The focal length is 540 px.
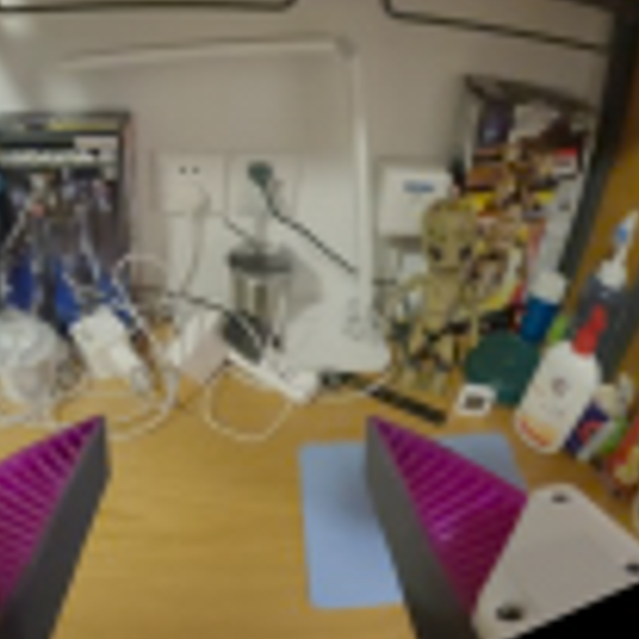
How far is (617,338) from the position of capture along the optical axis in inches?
27.16

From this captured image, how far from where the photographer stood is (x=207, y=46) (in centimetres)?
50.3

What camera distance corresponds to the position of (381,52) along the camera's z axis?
60.0 cm

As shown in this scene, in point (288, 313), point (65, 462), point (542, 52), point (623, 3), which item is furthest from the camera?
point (288, 313)

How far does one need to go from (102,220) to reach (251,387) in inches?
11.05

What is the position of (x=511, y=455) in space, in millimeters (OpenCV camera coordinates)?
(243, 177, 635)

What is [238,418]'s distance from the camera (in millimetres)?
650

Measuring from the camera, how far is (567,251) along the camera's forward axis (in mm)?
788

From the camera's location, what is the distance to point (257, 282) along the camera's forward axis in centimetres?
67.2

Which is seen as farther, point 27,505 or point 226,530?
point 226,530

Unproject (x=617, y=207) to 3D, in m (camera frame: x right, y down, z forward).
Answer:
(0.448, -0.139, 0.704)

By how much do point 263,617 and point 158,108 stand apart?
58.2 cm

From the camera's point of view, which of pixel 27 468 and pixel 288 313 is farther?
pixel 288 313

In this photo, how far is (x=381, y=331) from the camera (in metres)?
0.764

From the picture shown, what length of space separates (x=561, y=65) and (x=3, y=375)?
82.8cm

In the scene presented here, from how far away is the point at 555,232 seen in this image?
2.372 feet

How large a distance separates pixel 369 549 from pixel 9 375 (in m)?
0.446

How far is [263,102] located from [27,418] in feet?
1.601

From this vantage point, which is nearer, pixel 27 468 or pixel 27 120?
pixel 27 468

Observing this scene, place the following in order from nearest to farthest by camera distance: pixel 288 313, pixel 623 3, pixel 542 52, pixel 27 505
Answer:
pixel 27 505 < pixel 623 3 < pixel 542 52 < pixel 288 313

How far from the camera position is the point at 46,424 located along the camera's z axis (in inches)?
23.21

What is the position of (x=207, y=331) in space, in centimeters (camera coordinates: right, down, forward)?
(-13.1, 1.6, 63.9)

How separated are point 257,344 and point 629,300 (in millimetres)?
503
